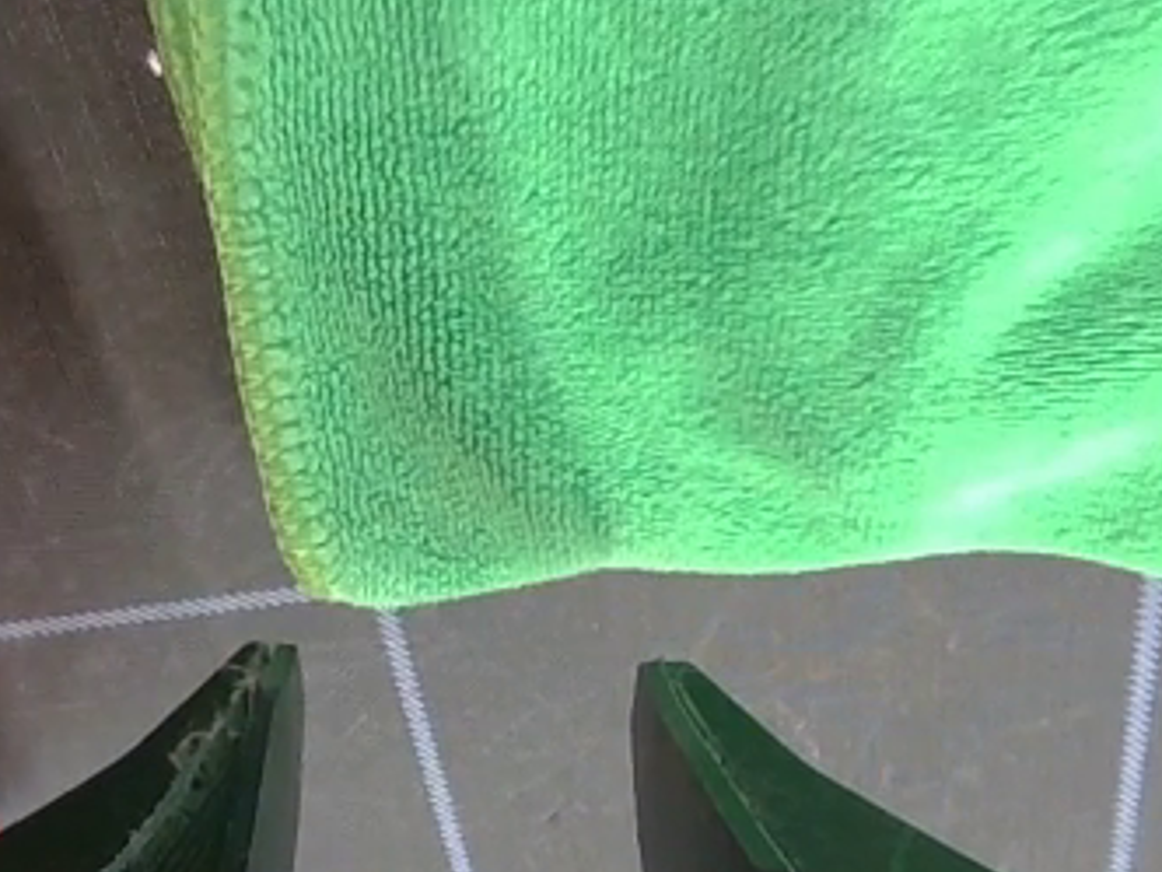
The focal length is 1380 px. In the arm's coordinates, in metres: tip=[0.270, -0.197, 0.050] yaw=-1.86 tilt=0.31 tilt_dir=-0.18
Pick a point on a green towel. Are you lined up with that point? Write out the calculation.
Green towel: pixel (785, 117)
Spot straight below the gripper: (472, 588)
Gap right in the image: about 0.031 m
Gap up in the image: about 0.056 m
Image right, in the arm's axes = (cos(yaw), sin(yaw)) = (cos(-1.86), sin(-1.86)) = (-0.285, -0.958)
Image up, in the arm's axes = (-sin(yaw), cos(yaw)) = (0.958, -0.285)
Move = gap right * image right + gap up * image up = 0.031 * (-0.285, -0.958) + 0.056 * (0.958, -0.285) = (0.045, -0.046) m
Target = tip + move = (0.270, -0.197) + (0.045, -0.046) = (0.315, -0.243) m
Length of the move = sqrt(0.045^2 + (-0.046)^2) = 0.064 m
Lined up (within 0.02 m)? 0.064 >= 0.02, so no
